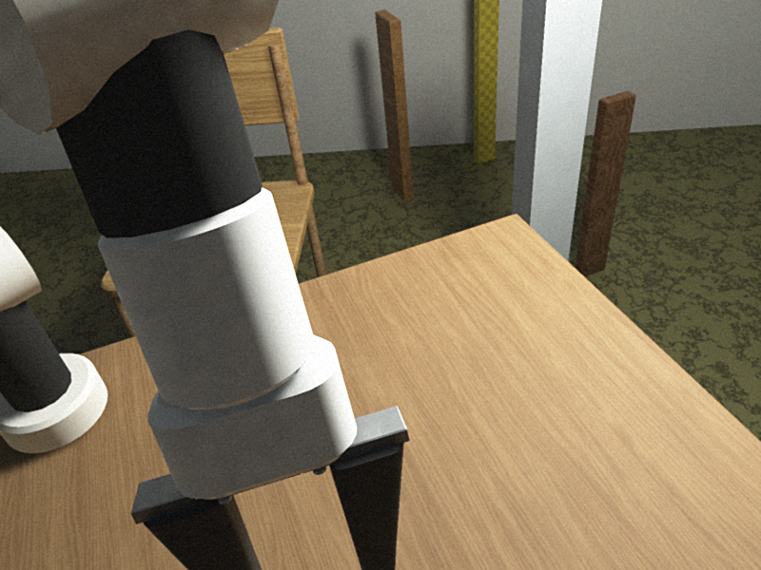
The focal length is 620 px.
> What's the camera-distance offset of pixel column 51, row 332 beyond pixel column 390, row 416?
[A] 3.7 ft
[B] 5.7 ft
B
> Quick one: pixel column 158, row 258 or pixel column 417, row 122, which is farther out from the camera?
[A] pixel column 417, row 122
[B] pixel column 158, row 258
A
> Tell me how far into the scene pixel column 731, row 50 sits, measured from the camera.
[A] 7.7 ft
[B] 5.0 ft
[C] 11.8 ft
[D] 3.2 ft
A
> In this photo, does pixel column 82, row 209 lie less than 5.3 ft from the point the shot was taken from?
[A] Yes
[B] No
B
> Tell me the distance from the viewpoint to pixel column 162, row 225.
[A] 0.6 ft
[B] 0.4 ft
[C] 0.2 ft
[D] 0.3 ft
A
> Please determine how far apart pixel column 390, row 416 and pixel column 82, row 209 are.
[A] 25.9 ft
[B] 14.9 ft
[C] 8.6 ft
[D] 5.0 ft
C
